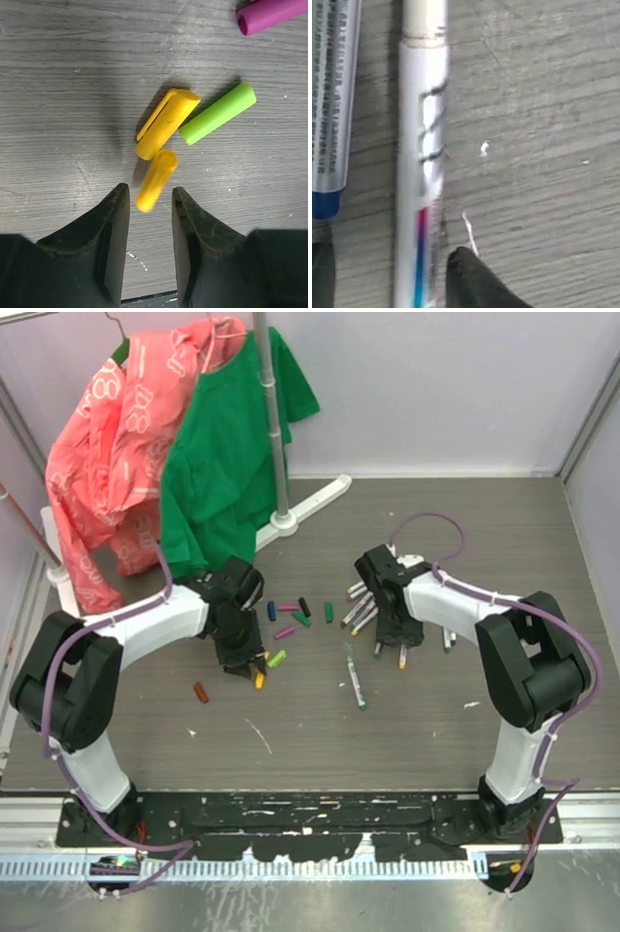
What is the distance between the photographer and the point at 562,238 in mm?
163

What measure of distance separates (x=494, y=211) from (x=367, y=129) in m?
0.039

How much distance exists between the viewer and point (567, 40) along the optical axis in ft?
0.463

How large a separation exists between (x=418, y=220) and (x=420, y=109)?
27 mm

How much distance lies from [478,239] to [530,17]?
56mm

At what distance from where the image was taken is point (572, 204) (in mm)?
160

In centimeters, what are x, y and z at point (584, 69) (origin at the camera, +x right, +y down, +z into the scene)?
(2.6, -1.9, 14.5)

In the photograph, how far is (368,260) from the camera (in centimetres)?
15.2

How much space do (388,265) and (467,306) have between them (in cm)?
5.0

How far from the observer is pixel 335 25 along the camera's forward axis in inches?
4.68

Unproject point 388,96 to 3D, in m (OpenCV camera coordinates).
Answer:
(-0.017, -0.012, 0.136)

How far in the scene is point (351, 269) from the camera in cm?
15.2

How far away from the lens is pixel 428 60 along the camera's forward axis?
0.429ft

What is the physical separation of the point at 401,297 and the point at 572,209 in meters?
0.048

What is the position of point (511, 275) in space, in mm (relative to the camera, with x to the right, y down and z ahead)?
(12, 32, 164)

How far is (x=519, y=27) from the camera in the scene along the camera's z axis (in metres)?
0.137

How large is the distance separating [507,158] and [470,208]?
15 millimetres

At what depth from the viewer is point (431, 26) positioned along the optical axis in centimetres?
12.8
